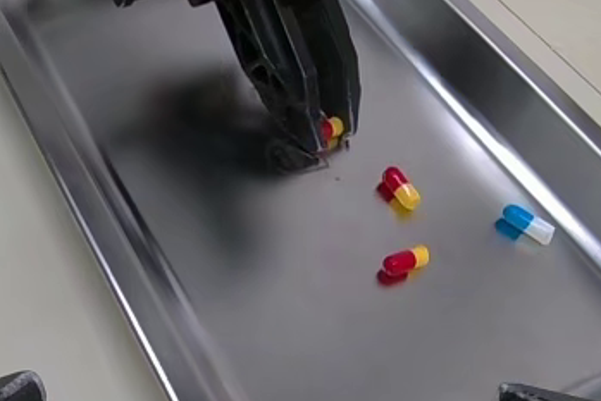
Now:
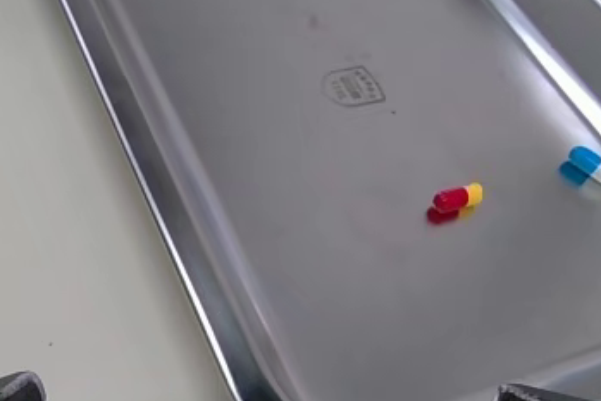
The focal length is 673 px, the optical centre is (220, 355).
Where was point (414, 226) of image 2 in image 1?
[366, 288]
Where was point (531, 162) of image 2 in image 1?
[468, 221]
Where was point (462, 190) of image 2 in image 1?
[409, 252]
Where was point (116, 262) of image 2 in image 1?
[76, 343]
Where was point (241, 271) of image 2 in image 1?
[202, 344]
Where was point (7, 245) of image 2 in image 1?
out of view
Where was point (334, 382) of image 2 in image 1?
out of view
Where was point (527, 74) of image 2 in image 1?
[457, 137]
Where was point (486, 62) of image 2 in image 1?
[418, 127]
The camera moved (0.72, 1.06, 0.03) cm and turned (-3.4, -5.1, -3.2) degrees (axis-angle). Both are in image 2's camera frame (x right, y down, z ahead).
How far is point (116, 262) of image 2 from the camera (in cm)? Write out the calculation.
Same point in image 1: (76, 343)
Lens distortion: small
With the camera's turn undone = (76, 343) rotated by (3.4, 5.1, 3.2) degrees = (139, 297)
Shift in y = 297 − 262 = 35 px
Pixels from centre = 297 − 355 = -58 px
Depth = (focal length × move down − pixels from centre × move ahead) ÷ shift = (673 × 1.06 − (-58) × 0.03) ÷ 35 = (713.38 − (-1.74)) ÷ 35 = 715.12 ÷ 35 = 20.4 cm
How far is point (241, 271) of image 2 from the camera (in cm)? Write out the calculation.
Same point in image 1: (202, 344)
Lens distortion: small
With the camera's turn undone = (202, 344) rotated by (3.4, 5.1, 3.2) degrees = (264, 305)
Shift in y = 305 − 271 = 34 px
Pixels from centre = 305 − 355 = -50 px
Depth = (focal length × move down − pixels from centre × move ahead) ÷ shift = (673 × 1.06 − (-50) × 0.03) ÷ 34 = (713.38 − (-1.5)) ÷ 34 = 714.88 ÷ 34 = 21.0 cm
